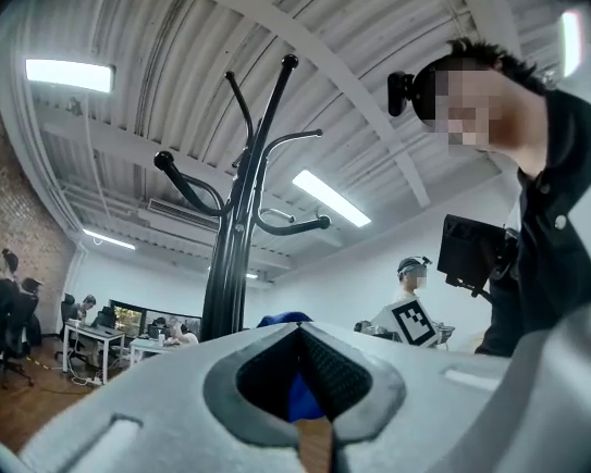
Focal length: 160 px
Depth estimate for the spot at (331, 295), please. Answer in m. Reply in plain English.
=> It's roughly 3.29 metres from the lens.
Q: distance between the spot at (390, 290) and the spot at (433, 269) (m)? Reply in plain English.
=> Roughly 0.77 metres.
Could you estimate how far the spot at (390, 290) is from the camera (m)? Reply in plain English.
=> 2.40 metres.
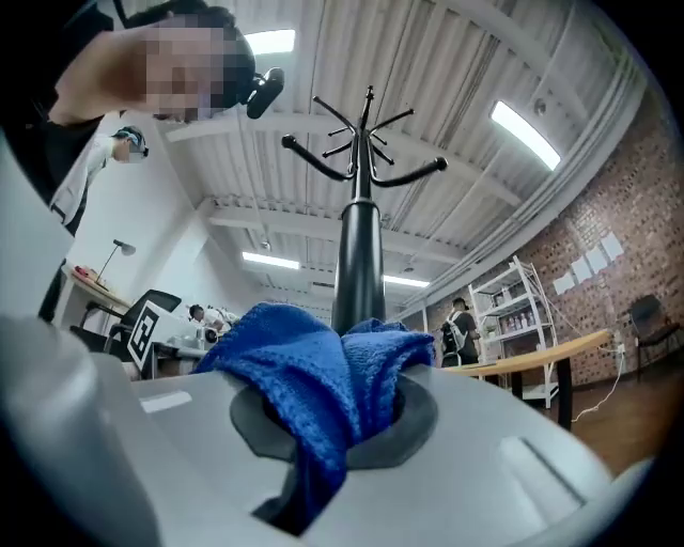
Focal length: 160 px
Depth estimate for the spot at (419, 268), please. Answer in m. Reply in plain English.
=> It's roughly 3.96 metres from the lens.
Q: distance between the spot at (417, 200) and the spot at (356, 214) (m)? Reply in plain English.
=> Roughly 2.77 metres.
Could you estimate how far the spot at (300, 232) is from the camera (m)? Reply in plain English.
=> 2.83 metres.
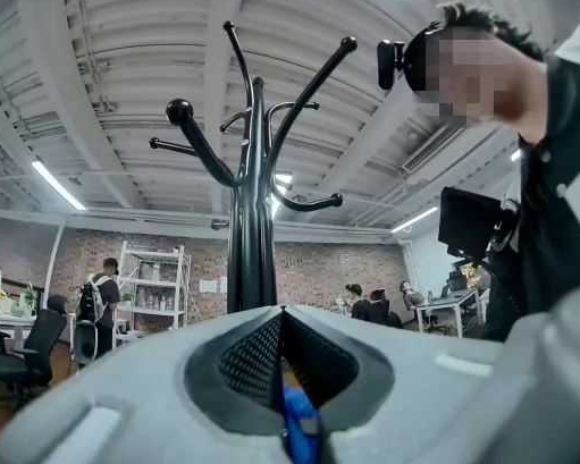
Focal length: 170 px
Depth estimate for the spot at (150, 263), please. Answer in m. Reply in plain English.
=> It's roughly 2.74 metres from the lens.
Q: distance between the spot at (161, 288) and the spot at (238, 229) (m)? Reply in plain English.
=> Roughly 3.55 metres.
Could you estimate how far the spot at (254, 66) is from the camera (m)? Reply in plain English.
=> 1.16 metres.
